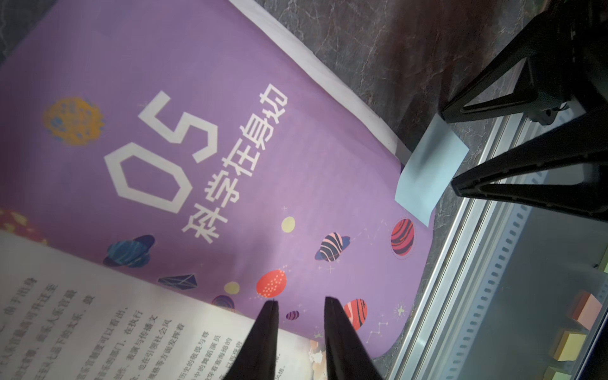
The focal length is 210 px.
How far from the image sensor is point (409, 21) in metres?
0.173

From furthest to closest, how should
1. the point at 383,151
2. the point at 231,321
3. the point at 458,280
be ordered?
the point at 458,280 > the point at 383,151 > the point at 231,321

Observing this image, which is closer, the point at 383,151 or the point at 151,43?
the point at 151,43

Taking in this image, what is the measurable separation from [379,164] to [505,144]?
0.625ft

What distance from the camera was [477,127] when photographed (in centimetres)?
22.1

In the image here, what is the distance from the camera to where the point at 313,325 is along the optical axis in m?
0.148

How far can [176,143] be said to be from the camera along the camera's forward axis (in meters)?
0.097

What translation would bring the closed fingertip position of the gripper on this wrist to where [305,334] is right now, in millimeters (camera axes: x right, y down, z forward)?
(2, 49, 59)

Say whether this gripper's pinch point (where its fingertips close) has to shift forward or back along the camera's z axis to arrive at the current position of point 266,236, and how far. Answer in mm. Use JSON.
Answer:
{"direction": "forward", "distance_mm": 24}

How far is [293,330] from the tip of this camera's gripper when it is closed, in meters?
0.069

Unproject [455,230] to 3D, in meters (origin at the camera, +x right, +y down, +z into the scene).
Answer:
(0.173, 0.045, 0.239)

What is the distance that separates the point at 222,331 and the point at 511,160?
0.209 meters

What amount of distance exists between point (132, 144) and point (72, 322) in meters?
0.105

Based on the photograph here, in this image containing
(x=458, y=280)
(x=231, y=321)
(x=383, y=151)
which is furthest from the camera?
(x=458, y=280)

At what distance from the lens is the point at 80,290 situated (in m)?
0.116

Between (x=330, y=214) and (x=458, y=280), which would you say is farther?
(x=458, y=280)

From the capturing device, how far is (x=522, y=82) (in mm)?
226

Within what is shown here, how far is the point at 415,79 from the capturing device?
7.27 inches

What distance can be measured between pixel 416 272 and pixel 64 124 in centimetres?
23.0

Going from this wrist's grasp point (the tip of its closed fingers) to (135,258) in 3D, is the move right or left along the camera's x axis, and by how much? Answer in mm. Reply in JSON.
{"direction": "left", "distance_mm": 79}

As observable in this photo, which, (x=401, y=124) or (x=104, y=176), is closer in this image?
(x=104, y=176)

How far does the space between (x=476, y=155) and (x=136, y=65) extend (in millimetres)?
292

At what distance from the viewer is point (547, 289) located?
0.330 meters

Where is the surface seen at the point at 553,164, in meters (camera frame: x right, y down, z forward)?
(0.135, -0.012, 0.113)

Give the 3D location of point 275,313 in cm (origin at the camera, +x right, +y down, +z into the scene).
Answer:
(-1.1, 4.7, 8.6)

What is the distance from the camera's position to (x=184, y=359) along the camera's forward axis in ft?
0.456

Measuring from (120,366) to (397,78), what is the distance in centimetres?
26.8
